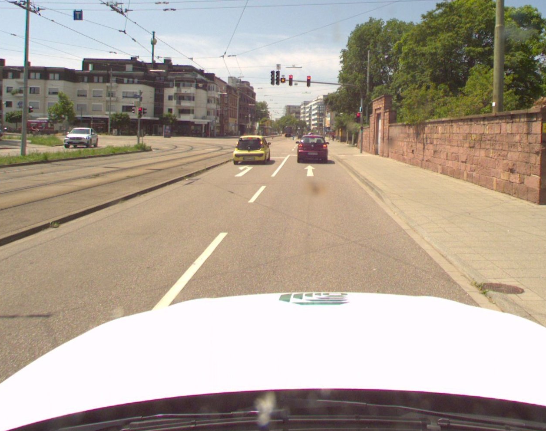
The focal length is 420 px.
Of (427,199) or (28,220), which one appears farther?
(427,199)

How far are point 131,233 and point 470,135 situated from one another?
946 cm

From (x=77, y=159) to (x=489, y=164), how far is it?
18.1 m

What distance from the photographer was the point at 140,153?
2745 cm

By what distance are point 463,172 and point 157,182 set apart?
9262mm

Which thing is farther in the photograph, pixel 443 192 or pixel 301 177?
pixel 301 177

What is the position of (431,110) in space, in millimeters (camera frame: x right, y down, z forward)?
(6663, -4274, 16606)

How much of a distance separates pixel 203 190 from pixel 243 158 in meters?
9.21

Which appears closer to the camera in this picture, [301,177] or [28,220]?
[28,220]

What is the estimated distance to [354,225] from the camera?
724cm

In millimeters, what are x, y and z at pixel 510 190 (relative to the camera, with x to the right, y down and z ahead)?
(5554, -553, 9451)

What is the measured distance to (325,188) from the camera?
37.9 feet

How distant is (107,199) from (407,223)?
6.58 metres

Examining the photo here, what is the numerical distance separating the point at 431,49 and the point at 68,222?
2623 centimetres

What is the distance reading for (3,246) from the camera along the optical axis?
250 inches

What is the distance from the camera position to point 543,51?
96.6 ft

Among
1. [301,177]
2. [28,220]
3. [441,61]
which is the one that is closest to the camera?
[28,220]

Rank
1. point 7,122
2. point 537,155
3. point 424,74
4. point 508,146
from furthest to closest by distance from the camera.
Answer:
point 7,122 → point 424,74 → point 508,146 → point 537,155

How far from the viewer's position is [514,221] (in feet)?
22.7

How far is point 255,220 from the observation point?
25.3 feet

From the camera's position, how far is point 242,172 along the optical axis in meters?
17.0

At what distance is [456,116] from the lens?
15.1m

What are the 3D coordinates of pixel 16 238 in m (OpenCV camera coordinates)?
(-3.74, 0.27, 6.76)
